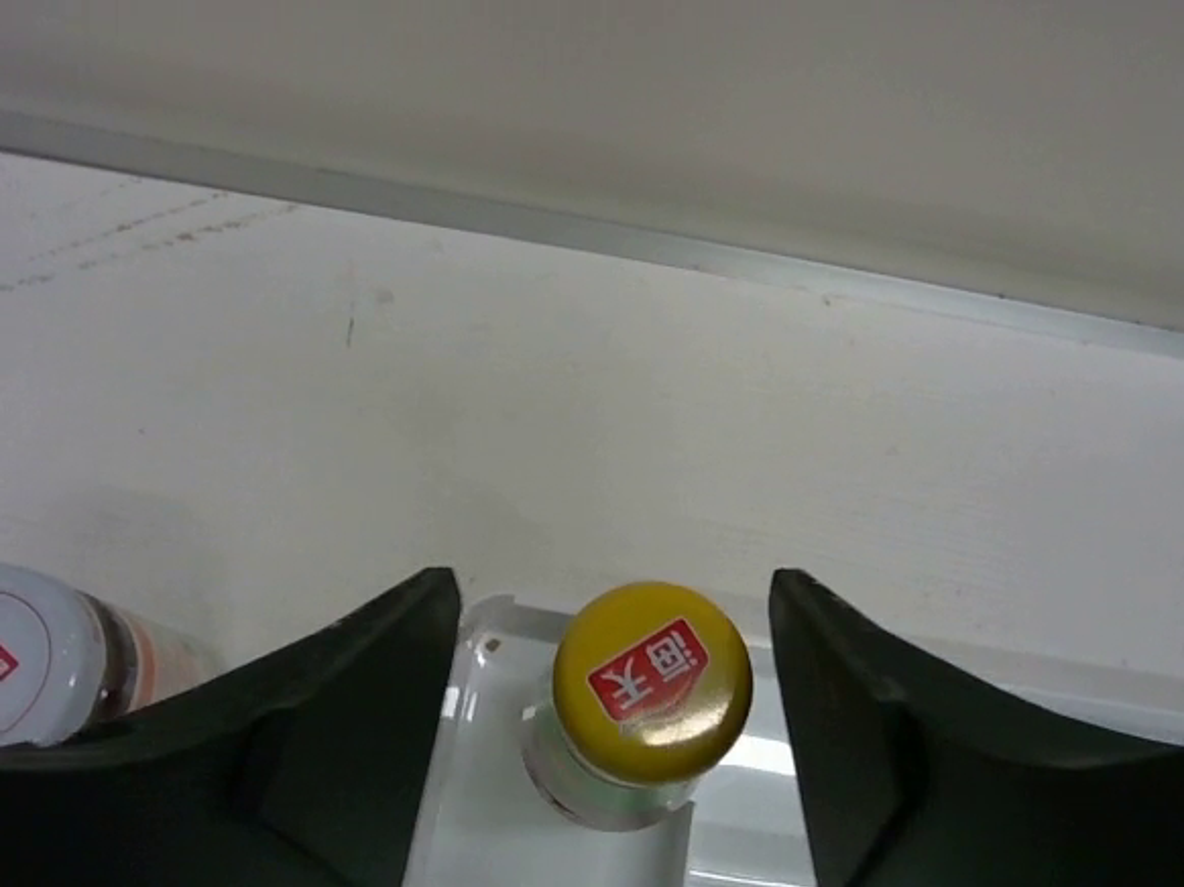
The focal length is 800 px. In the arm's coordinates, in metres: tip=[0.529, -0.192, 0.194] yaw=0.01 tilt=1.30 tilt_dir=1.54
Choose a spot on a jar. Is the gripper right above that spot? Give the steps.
Jar: pixel (639, 706)
Going straight down, the gripper lands at: (610, 587)
Offset right in the image ≈ 0.004 m
Offset up in the image ≈ -0.025 m
Image right, in the arm's axes = (cos(yaw), sin(yaw)) = (cos(0.01), sin(0.01)) = (1.000, 0.010)
Image up, in the arm's axes = (-sin(yaw), cos(yaw)) = (-0.010, 1.000)
Move = offset right × image right + offset up × image up = 0.004 × (1.000, 0.010) + (-0.025) × (-0.010, 1.000) = (0.004, -0.025) m
Goal = tip + move = (0.529, -0.192) + (0.004, -0.025) = (0.533, -0.217) m
Distance to move = √(0.004² + (-0.025)²) = 0.025 m
Lined up (within 0.02 m)? 0.025 ≥ 0.02, so no
